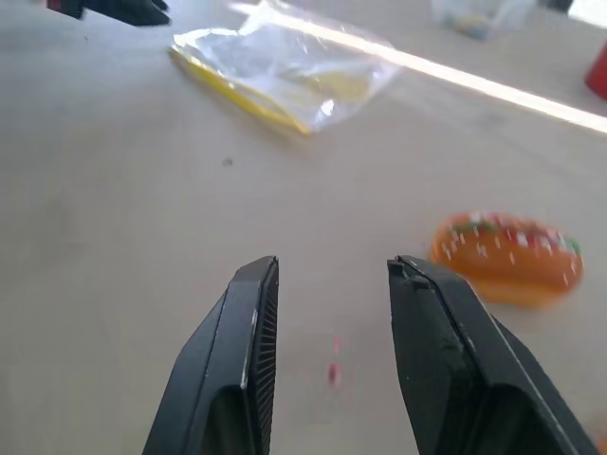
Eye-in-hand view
What would you say the width of the snack near (507, 257) is? In millimetres, please.
=> 49 millimeters
Can u tell how long the snack near (507, 257) is
In millimetres, please.
=> 80 millimeters
The snack near (507, 257) is how far from the camera? In millimetres, please.
=> 194 millimeters
